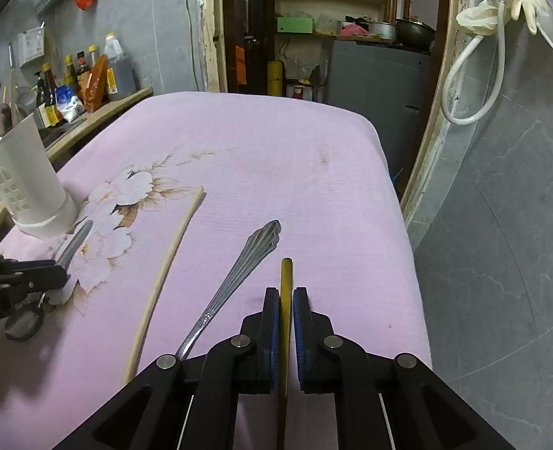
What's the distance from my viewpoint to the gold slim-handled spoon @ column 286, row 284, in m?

0.132

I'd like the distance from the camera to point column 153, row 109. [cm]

37.4

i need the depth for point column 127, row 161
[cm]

25.4

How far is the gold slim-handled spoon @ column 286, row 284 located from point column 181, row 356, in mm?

73

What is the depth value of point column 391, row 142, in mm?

1014

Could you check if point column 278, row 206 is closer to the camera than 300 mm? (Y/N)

Y.

